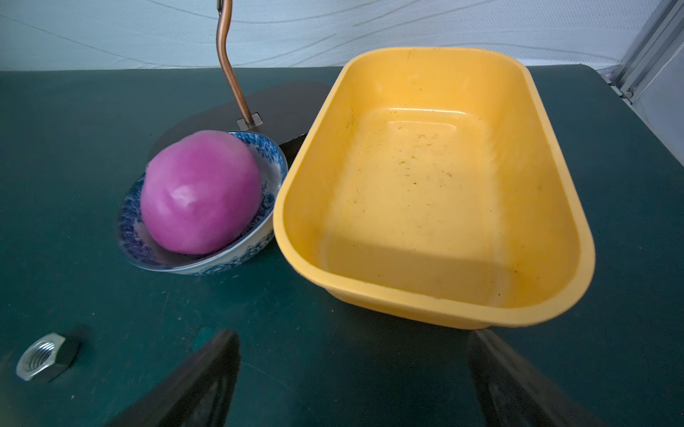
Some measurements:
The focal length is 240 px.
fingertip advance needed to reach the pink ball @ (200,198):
8 centimeters
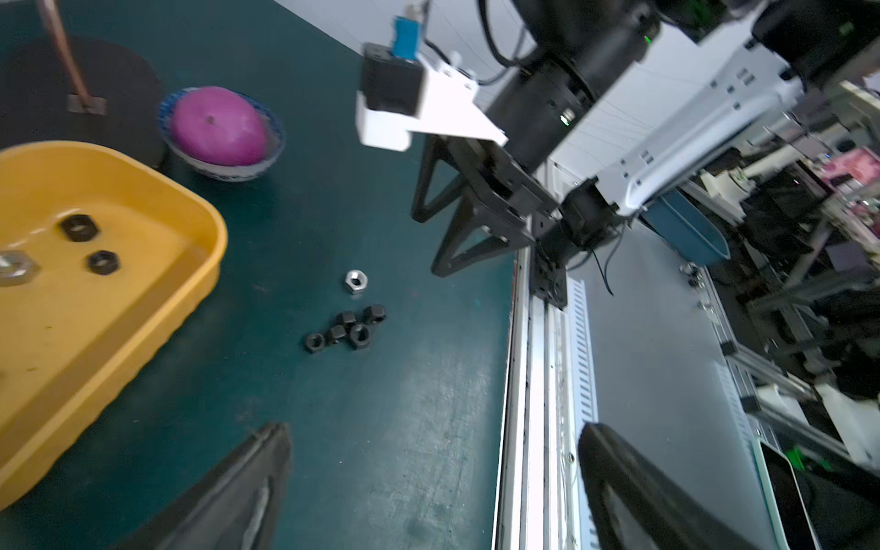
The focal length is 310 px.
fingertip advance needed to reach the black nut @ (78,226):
19 centimeters
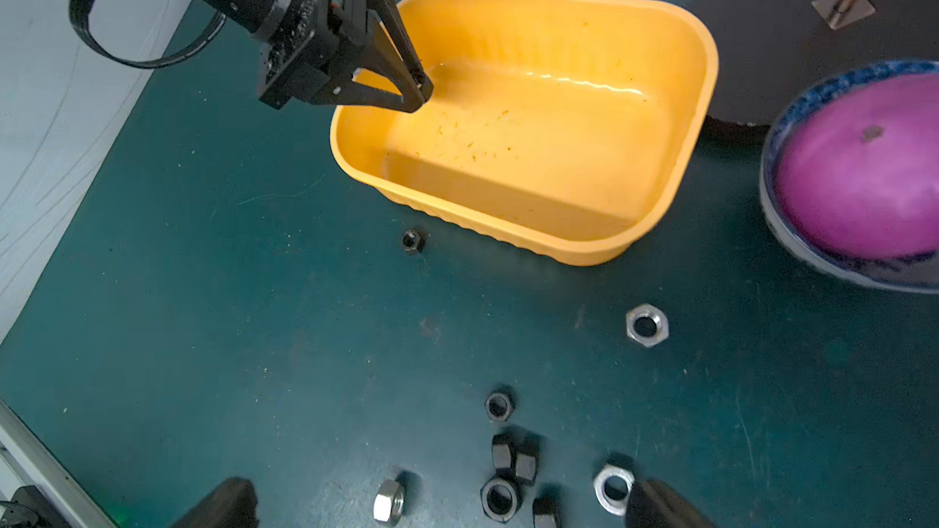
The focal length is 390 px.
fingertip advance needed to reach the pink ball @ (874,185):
12 centimeters
